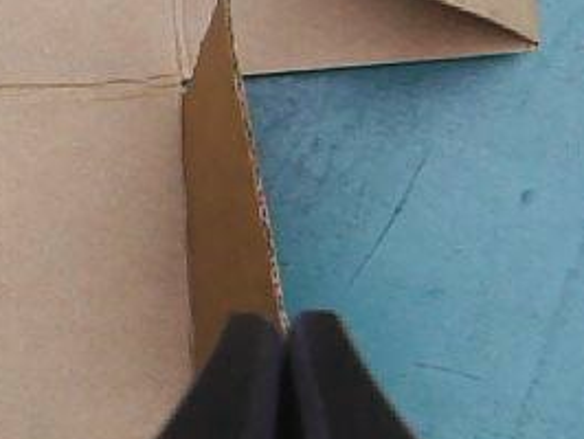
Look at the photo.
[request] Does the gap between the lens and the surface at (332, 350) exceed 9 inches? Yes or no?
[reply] No
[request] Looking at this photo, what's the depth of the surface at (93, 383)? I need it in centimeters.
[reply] 31 centimeters
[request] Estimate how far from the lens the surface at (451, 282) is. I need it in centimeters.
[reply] 32 centimeters
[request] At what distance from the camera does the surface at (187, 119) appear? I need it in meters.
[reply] 0.29 meters
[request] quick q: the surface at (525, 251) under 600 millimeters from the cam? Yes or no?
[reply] Yes
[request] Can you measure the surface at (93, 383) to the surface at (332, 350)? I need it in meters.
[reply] 0.21 meters
